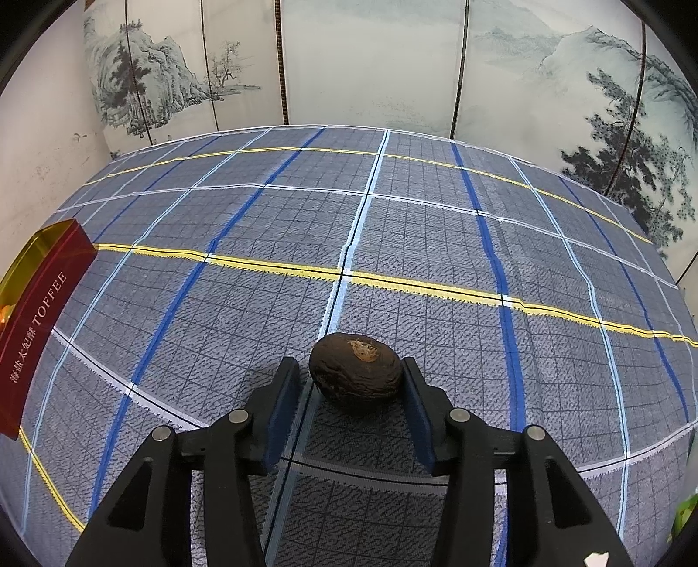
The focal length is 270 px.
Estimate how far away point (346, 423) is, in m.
0.11
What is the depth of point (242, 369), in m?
0.13
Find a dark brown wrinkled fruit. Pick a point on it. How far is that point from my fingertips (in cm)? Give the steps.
Where the fingertips would meet: at (348, 370), depth ≈ 12.9 cm
Dark brown wrinkled fruit: at (354, 370), depth ≈ 10.0 cm
Ahead = object depth − fingertip depth = 10.0 − 12.9 = -2.9 cm
Right of the fingertips ≈ 0.2 cm
Down from the fingertips ≈ -0.8 cm
Total distance = √(ahead² + right² + down²) = √((-2.9)² + 0.2² + (-0.8)²) = 3.0 cm
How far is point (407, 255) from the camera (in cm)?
17.9
